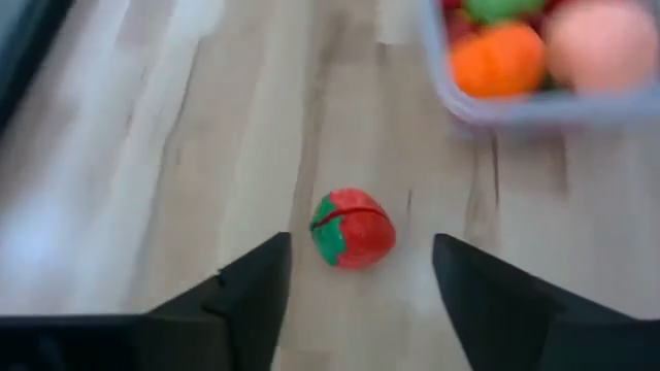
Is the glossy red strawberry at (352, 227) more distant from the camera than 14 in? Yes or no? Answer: No
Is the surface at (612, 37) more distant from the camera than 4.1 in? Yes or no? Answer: Yes
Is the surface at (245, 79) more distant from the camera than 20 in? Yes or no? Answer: No
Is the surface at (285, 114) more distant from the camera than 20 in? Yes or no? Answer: No
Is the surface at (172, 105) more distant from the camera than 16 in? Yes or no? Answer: No
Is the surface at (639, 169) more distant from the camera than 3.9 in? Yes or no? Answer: Yes
